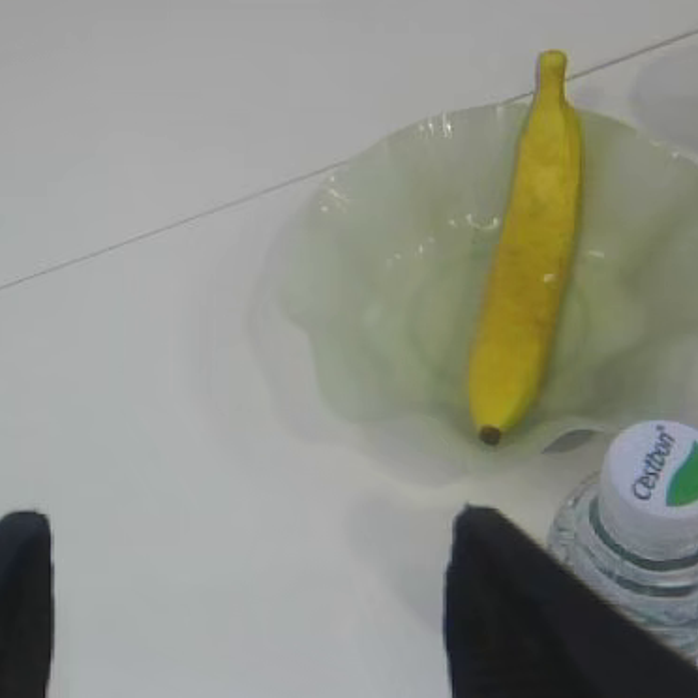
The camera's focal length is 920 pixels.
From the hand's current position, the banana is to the right.
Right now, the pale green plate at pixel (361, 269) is 0.41 meters from the gripper tips.
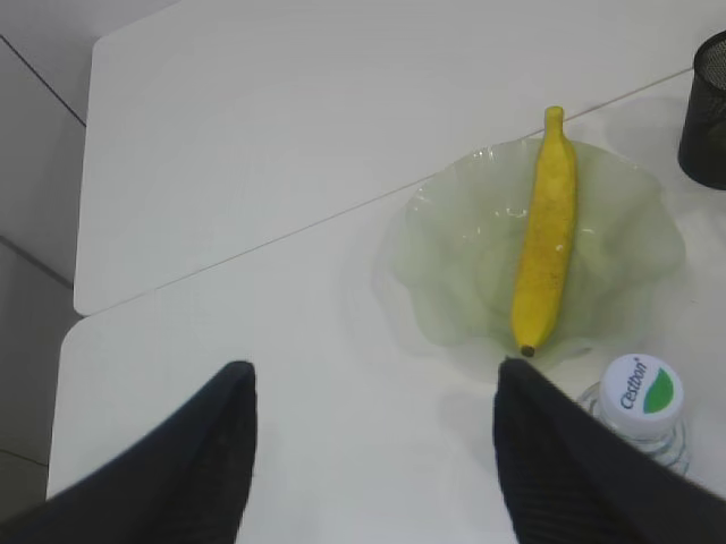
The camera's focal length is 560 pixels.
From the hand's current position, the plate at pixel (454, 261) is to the right.
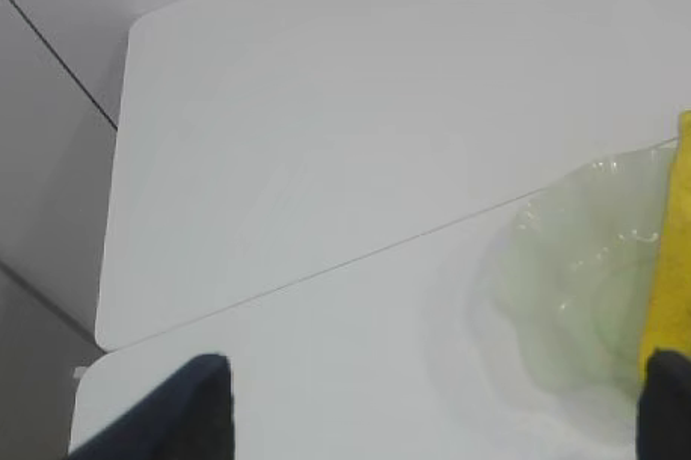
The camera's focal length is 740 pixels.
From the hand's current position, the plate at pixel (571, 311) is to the right.
